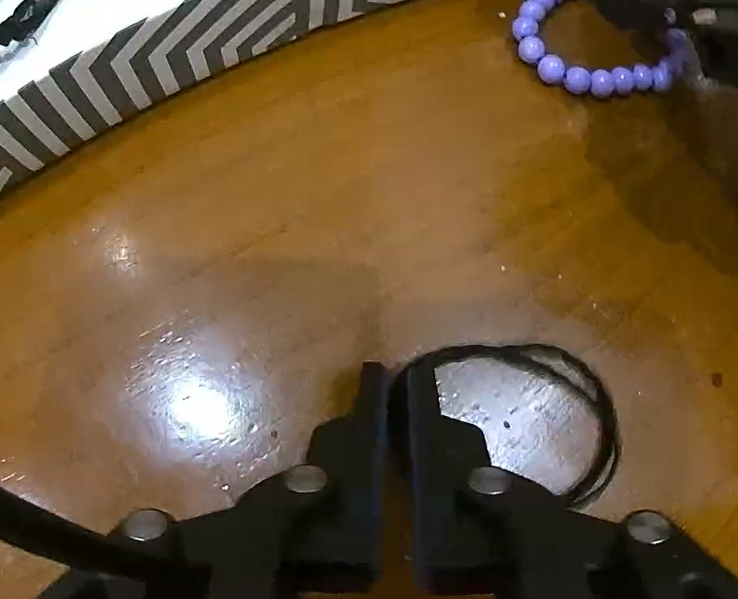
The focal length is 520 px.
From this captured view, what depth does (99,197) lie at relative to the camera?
0.139 meters

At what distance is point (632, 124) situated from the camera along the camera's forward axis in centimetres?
15.0

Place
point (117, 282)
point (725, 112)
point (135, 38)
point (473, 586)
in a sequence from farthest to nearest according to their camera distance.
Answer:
point (725, 112)
point (117, 282)
point (135, 38)
point (473, 586)

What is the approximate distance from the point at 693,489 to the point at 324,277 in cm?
12.7

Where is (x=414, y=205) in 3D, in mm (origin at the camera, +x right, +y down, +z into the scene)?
(13, -26, 141)

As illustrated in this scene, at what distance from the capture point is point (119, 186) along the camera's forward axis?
0.140m

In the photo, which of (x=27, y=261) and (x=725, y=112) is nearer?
(x=27, y=261)

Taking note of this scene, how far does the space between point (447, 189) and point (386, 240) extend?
24 millimetres

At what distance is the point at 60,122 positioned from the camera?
0.406ft

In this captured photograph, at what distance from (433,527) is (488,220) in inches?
3.59

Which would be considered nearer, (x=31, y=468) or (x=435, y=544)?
(x=435, y=544)

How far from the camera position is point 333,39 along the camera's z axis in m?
0.153

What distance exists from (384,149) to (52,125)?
100mm

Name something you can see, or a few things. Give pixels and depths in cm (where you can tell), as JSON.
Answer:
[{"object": "striped tray", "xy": [250, 22], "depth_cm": 13.0}, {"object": "purple bead bracelet", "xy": [567, 76]}, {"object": "round wooden table", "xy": [317, 205], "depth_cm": 14.0}]

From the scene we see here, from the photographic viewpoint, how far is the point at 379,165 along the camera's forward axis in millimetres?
143

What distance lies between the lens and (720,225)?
0.471 ft

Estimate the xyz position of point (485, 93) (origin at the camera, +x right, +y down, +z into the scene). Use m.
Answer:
(0.037, -0.065, 0.150)

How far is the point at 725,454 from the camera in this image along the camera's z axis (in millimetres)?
128
